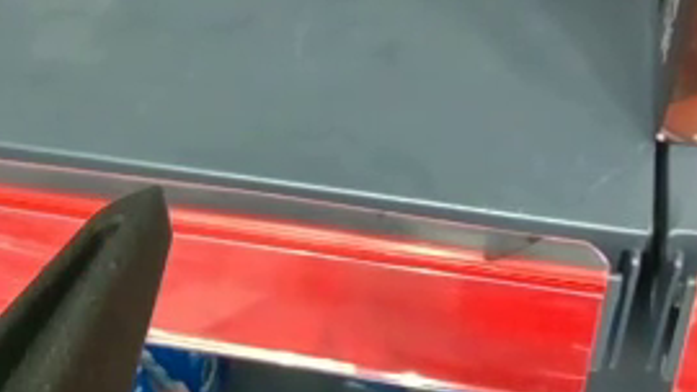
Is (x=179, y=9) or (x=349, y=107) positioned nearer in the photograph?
(x=349, y=107)

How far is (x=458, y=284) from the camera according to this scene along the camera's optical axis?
20.0cm

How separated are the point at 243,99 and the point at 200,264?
0.046 metres

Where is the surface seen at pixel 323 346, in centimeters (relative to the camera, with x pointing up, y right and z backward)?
(-4.0, -0.6, -21.9)

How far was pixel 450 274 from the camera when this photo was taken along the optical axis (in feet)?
0.653

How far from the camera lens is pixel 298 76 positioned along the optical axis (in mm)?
232

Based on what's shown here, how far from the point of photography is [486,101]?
0.220 metres

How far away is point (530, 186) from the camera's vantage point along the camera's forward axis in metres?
0.203

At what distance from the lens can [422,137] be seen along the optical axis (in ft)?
0.707

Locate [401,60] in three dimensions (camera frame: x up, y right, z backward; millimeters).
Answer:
(37, 15, -232)

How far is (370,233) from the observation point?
204mm

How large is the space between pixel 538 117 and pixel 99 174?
112mm

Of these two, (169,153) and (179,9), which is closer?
(169,153)

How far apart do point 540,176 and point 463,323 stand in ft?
0.135

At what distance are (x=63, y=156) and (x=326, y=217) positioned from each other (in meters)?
0.071

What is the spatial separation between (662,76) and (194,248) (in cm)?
12.5

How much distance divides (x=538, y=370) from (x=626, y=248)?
0.038 metres

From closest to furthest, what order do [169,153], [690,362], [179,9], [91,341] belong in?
[91,341] < [690,362] < [169,153] < [179,9]

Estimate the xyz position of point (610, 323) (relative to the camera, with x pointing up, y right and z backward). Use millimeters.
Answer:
(-31, 64, -199)

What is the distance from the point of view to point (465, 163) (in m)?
0.209

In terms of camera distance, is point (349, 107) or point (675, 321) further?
point (349, 107)

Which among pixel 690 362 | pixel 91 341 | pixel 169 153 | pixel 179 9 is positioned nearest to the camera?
pixel 91 341

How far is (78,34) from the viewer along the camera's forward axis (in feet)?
0.823
